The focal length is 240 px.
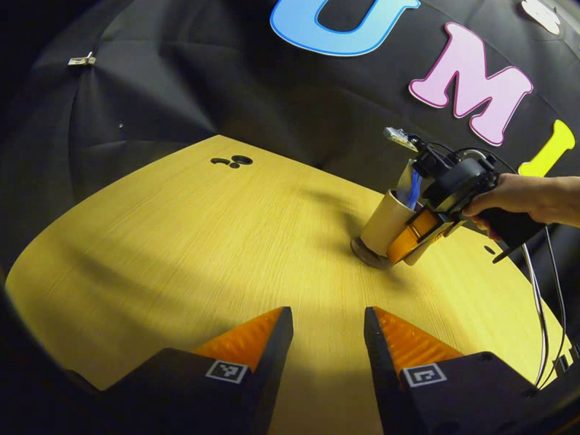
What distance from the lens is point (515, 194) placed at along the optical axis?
0.157 m

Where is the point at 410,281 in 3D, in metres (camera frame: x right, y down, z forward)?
(0.201, 0.129, 0.346)

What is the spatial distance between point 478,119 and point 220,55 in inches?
28.47

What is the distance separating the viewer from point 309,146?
2.054 ft

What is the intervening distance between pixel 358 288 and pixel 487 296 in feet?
1.113

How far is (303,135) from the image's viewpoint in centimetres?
60.8

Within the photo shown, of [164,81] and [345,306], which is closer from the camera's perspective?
[345,306]

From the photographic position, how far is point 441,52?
0.338m

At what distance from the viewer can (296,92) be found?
0.513 m

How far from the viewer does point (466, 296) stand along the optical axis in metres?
0.333

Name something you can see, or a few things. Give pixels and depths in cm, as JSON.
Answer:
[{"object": "coaster", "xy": [365, 256], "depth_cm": 36.2}, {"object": "cup", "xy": [382, 224], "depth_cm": 33.5}, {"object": "desktop", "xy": [196, 245], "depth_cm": 28.6}]

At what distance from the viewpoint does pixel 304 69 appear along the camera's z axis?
1.509 ft

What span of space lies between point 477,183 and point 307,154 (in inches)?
19.75

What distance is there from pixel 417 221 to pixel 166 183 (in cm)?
41.0

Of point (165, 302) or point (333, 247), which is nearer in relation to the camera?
point (165, 302)

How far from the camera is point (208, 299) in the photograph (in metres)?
0.227

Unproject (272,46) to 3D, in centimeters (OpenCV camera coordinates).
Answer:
(-7.0, -46.2, 41.9)

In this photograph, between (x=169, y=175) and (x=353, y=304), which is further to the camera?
(x=169, y=175)
